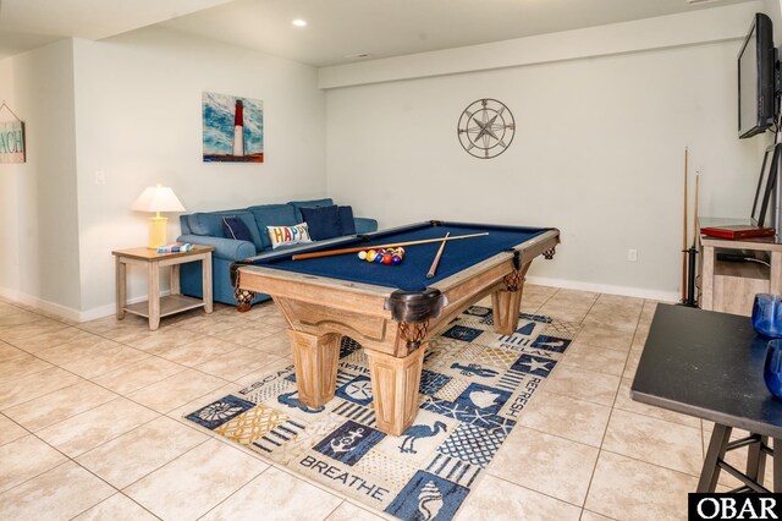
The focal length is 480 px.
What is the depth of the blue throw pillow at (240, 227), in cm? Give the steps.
Opposite edges: (223, 217), (253, 242)
Actual size ≈ 38.4 cm
Apparent size = √((253 − 223)² + (242 − 217)²) = 39 px
Depth = focal length × actual size / apparent size = 480 × 38.4 / 39 = 472.6 cm
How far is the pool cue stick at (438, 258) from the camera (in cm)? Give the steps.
Opposite edges: (449, 232), (429, 278)
Actual size ≈ 26.4 cm
Apparent size = √((449 − 429)² + (278 − 232)²) = 50 px
Depth = focal length × actual size / apparent size = 480 × 26.4 / 50 = 253.4 cm
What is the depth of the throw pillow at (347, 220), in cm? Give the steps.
Opposite edges: (344, 205), (349, 235)
Actual size ≈ 37.1 cm
Apparent size = √((349 − 344)² + (235 − 205)²) = 30 px
Depth = focal length × actual size / apparent size = 480 × 37.1 / 30 = 593.6 cm
